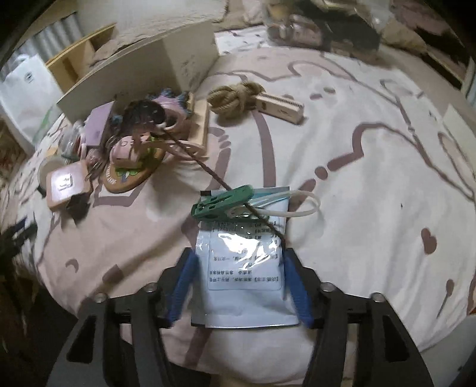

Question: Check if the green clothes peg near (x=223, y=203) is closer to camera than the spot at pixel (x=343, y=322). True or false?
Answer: false

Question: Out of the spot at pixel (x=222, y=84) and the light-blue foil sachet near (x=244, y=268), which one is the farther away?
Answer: Farther: the spot at pixel (x=222, y=84)

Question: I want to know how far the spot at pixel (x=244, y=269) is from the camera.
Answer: That's 4.3 inches.

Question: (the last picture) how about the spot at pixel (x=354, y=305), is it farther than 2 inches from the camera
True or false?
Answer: true

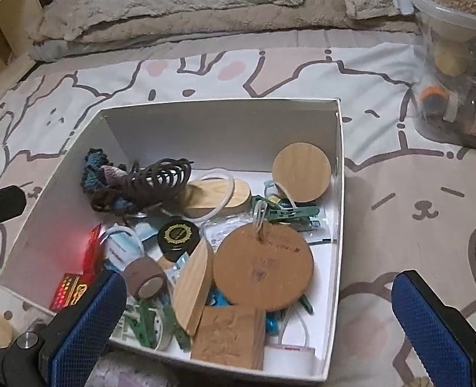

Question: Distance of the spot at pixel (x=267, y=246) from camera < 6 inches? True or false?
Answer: false

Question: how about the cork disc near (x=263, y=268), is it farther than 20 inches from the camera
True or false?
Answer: false

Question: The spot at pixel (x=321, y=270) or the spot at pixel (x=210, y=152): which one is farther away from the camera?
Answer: The spot at pixel (x=210, y=152) is deeper.

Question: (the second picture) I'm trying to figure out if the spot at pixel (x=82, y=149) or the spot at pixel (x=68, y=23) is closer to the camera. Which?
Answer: The spot at pixel (x=82, y=149), it seems.

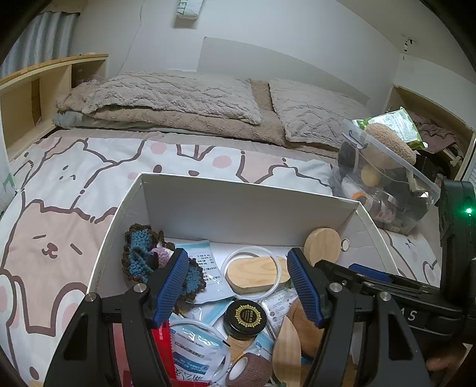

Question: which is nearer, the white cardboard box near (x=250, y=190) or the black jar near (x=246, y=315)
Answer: The black jar is closer to the camera.

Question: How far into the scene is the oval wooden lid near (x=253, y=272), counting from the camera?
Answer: Approximately 8.8 inches.

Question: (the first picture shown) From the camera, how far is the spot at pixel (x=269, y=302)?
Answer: The spot at pixel (x=269, y=302) sits about 4.0 inches away.

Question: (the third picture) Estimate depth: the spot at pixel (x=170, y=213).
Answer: Around 9.0 inches.

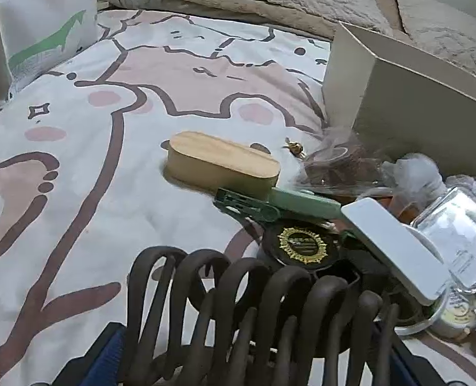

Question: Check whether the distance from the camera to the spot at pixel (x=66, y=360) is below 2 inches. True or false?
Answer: false

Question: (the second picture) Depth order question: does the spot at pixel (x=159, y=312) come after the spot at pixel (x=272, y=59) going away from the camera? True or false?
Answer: false

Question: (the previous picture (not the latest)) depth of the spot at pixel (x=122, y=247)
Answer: 5.8 inches from the camera.

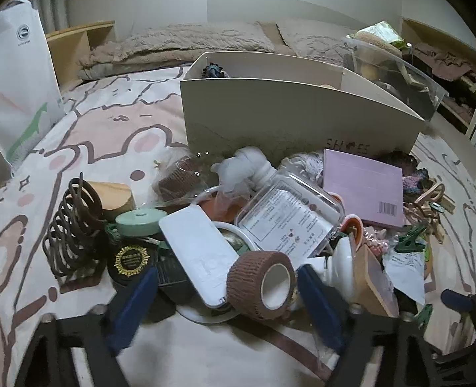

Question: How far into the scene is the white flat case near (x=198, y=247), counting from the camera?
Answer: Estimated at 5.5 inches.

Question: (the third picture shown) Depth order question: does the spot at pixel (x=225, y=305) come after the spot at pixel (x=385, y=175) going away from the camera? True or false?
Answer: false

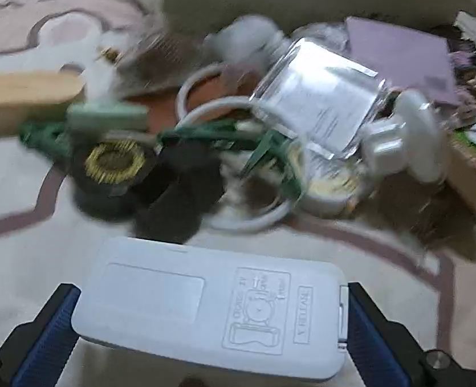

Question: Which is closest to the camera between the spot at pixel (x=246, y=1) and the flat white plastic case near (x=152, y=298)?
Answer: Closer: the flat white plastic case near (x=152, y=298)

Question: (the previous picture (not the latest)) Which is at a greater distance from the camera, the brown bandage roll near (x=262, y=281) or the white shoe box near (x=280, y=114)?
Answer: The white shoe box sits farther back.

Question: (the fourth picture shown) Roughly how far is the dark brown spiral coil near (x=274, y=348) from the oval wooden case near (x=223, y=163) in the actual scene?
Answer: Looks like 5.8 inches.

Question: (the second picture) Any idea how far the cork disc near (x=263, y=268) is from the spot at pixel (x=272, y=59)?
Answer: Approximately 16.4 inches.

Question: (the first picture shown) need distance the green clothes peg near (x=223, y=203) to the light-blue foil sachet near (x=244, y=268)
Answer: Roughly 1.7 inches.

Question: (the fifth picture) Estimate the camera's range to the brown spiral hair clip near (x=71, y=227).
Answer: About 4.7 inches from the camera.

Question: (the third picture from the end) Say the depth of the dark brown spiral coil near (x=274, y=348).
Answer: About 3.7 inches from the camera.

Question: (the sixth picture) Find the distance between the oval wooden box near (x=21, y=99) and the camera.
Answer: 7.1 inches, roughly.

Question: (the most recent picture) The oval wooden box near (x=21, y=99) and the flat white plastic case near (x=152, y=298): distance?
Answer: Roughly 6.4 inches.

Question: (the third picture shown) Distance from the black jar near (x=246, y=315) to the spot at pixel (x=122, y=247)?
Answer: I'd say 5.8 inches.

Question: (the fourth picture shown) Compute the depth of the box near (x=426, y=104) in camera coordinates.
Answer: Maybe 8.8 inches.

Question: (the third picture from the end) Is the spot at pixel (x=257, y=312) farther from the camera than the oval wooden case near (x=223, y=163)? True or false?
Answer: false

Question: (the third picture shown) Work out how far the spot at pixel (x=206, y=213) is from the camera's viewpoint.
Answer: I'd say 9.1 inches.

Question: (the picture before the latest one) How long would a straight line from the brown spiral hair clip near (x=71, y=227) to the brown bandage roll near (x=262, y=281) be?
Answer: Approximately 5.8 inches.

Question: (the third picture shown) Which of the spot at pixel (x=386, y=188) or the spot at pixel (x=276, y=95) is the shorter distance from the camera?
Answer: It's the spot at pixel (x=386, y=188).

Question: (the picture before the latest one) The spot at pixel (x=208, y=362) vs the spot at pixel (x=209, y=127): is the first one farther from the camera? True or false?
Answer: false

